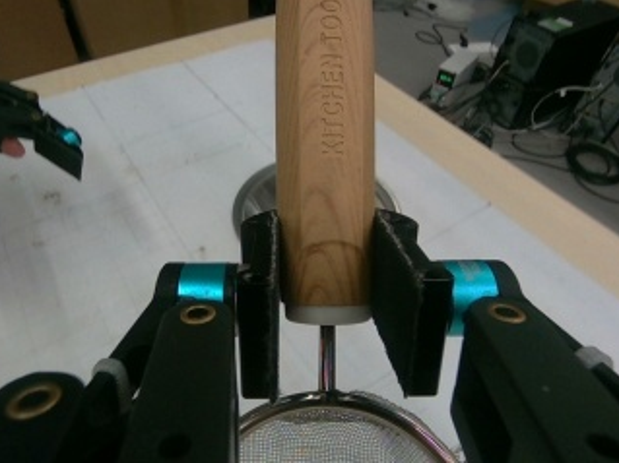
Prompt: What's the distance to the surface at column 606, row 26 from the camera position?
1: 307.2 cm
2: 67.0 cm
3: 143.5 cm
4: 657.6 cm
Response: 3

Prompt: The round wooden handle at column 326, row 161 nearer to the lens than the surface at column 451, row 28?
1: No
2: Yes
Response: 2

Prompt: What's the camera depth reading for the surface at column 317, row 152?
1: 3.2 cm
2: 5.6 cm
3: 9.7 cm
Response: 3

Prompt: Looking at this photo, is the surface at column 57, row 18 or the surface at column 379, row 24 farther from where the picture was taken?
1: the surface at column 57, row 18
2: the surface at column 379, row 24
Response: 2

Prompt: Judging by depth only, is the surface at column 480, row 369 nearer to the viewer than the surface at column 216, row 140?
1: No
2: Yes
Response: 2

